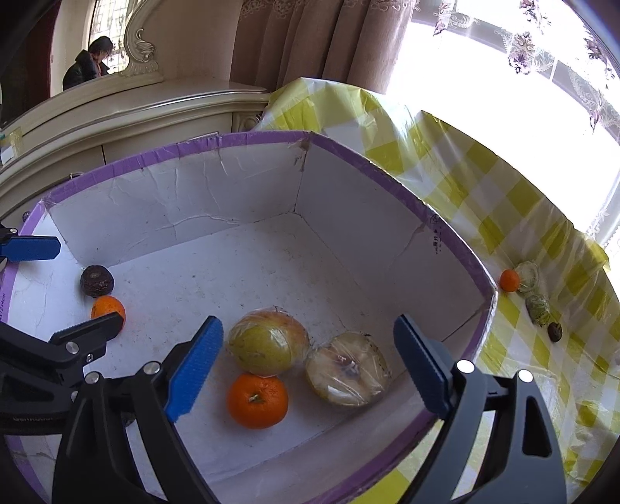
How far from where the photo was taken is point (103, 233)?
177 mm

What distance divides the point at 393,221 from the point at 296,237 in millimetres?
123

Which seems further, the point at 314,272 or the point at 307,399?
the point at 314,272

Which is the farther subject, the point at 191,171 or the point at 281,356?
the point at 191,171

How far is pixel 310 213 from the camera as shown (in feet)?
0.965

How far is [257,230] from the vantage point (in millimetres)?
284

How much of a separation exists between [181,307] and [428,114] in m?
0.522

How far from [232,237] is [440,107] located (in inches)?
20.13

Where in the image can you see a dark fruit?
(554, 332)

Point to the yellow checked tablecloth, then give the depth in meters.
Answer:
[504, 202], 0.333 meters

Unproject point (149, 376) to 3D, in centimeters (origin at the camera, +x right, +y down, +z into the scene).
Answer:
(-5.4, 4.1, 6.1)

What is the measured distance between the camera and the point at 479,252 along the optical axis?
0.353 m

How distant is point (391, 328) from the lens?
225mm

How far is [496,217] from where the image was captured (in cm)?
35.1

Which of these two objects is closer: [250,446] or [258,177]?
[250,446]

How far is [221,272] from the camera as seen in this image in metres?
0.235

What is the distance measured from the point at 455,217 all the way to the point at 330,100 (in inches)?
10.79

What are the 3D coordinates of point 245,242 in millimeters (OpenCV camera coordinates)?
(-73, -15, 268)

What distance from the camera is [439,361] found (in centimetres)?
6.9
